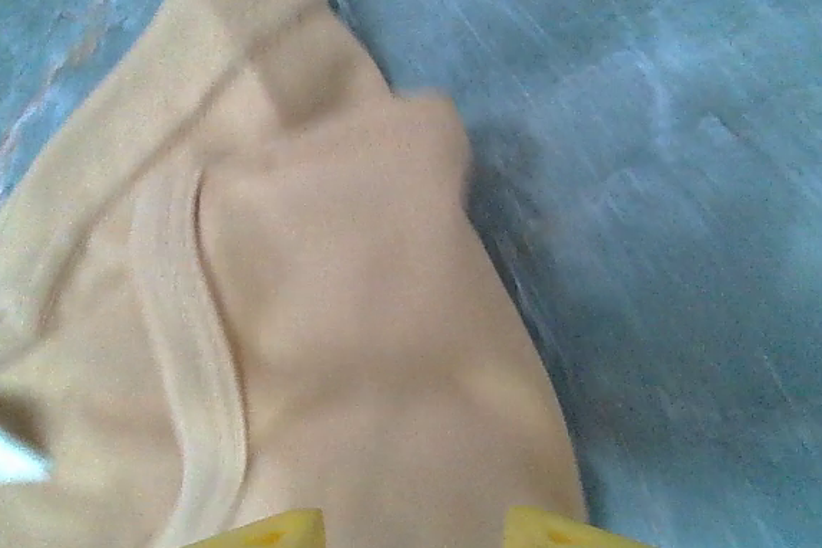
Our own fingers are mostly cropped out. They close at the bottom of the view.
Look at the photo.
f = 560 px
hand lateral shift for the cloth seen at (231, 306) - left by 38 mm
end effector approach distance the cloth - 39 mm
